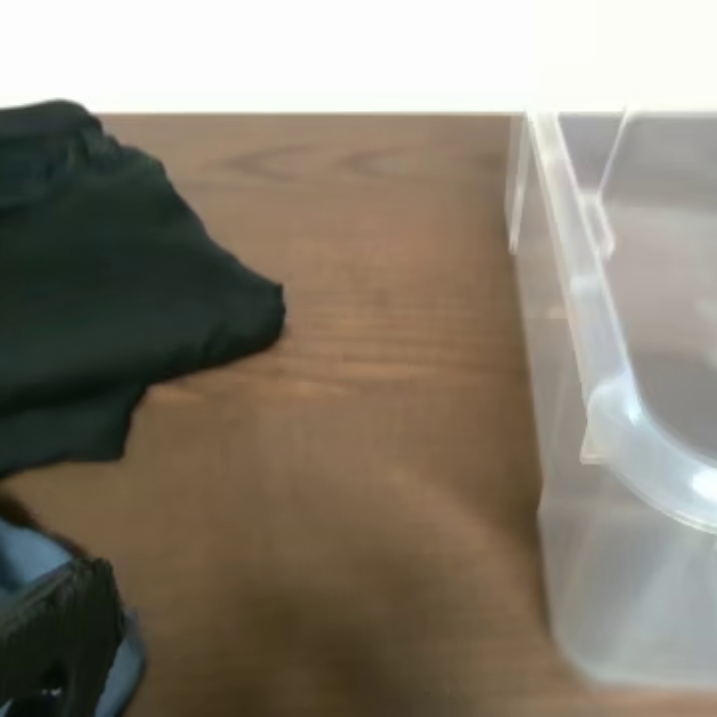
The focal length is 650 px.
If we only count the gripper's forward direction, how far is the black garment at x=4, y=281 from the fingertips?
(a) 0.11 m (b) 0.21 m (c) 0.40 m (d) 0.75 m
Answer: (b) 0.21 m
Left of the end effector or right of it, where's the black garment at x=4, y=281?
(a) left (b) right
Answer: (a) left
